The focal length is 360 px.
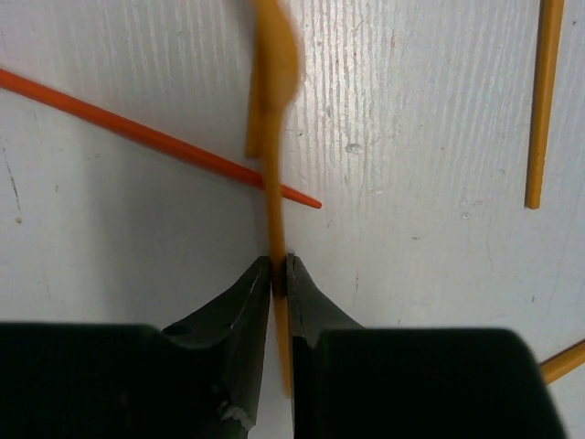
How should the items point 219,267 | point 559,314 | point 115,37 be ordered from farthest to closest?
point 559,314
point 219,267
point 115,37

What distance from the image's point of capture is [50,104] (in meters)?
0.121

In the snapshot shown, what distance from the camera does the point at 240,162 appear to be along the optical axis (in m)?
0.133

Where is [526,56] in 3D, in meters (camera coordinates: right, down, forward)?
(0.086, -0.062, 0.129)

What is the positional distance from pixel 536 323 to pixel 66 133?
0.705 ft

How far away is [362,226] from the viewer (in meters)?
0.145

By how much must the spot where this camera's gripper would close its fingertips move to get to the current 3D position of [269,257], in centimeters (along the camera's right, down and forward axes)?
(-0.3, -0.4, -0.6)

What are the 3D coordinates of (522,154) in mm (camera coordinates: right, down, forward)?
(91, -28, 141)

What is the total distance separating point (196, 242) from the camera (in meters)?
0.142

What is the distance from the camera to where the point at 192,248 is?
14.3 cm

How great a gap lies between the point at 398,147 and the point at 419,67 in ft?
0.095

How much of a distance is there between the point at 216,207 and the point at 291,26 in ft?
0.226

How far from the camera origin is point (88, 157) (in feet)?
0.422

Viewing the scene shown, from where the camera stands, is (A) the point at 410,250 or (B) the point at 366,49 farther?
(A) the point at 410,250

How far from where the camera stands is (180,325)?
0.254ft

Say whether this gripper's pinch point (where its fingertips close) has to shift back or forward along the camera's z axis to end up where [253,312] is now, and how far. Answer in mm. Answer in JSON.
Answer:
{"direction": "back", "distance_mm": 49}

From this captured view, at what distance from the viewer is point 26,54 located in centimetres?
11.7

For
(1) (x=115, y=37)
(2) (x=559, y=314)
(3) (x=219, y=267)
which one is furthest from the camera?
(2) (x=559, y=314)

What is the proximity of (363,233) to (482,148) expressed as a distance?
0.057 m

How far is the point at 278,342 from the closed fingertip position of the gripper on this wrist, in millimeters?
37

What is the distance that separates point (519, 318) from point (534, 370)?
161 mm

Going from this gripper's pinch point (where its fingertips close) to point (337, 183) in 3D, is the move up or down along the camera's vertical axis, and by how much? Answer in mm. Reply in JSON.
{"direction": "up", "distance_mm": 33}

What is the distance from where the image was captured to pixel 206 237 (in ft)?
0.464

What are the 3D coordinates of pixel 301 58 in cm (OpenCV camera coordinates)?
(0.3, -5.8, 12.4)

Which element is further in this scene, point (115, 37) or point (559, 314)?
point (559, 314)

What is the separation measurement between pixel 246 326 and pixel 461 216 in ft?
0.341
